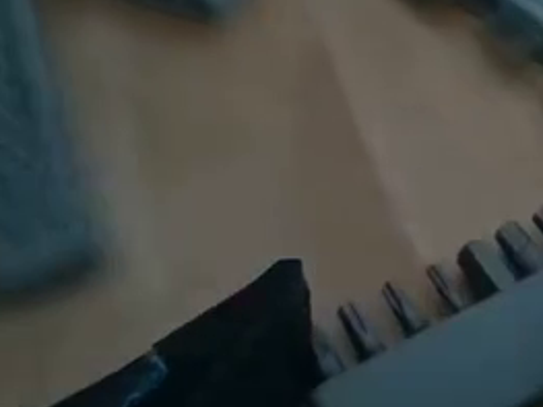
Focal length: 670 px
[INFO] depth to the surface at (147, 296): 11.9 cm
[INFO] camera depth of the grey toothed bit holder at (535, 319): 10.5 cm
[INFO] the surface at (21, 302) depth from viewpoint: 12.0 cm
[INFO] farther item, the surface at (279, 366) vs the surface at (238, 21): the surface at (238, 21)
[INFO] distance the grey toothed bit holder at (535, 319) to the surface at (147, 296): 6.4 cm
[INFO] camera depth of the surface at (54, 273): 12.2 cm
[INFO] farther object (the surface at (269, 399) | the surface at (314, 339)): the surface at (314, 339)
